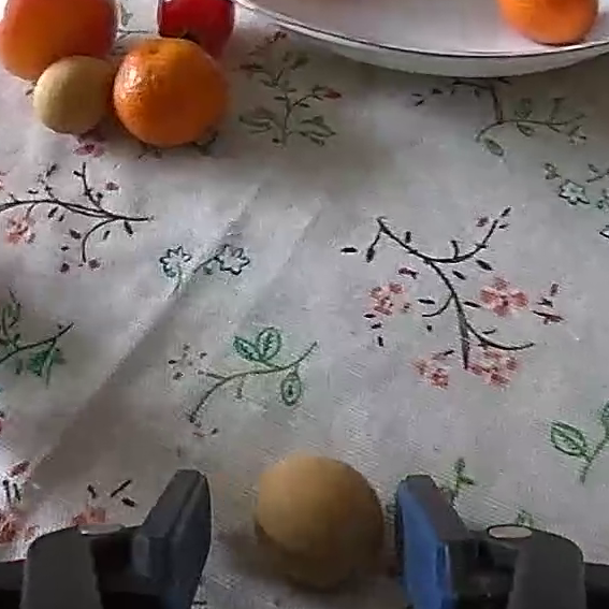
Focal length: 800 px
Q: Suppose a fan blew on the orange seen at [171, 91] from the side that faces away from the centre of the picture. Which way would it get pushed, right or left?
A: right
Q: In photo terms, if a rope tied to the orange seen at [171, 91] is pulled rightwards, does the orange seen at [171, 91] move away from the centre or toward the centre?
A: toward the centre
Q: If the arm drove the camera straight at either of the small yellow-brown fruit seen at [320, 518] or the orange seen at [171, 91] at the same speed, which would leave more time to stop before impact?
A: the orange
